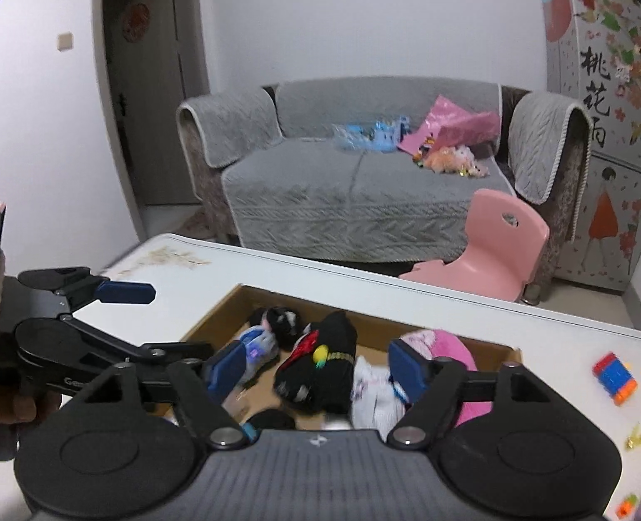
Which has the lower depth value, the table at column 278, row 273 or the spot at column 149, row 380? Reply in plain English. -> Of the spot at column 149, row 380 and the table at column 278, row 273, the one nearer the lens is the spot at column 149, row 380.
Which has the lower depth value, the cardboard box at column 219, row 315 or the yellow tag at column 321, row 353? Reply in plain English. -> Of the yellow tag at column 321, row 353 and the cardboard box at column 219, row 315, the one nearer the lens is the yellow tag.
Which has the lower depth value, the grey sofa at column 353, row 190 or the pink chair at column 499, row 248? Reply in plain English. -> Of the pink chair at column 499, row 248 and the grey sofa at column 353, row 190, the one nearer the lens is the pink chair.
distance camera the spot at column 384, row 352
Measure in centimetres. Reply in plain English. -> The spot at column 384, row 352 is at a depth of 31.8 centimetres.
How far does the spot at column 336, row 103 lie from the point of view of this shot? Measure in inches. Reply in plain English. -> From the lens, the spot at column 336, row 103 is about 55.9 inches away.
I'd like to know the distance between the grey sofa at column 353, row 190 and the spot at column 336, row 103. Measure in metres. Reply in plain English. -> The grey sofa at column 353, row 190 and the spot at column 336, row 103 are 0.668 metres apart.
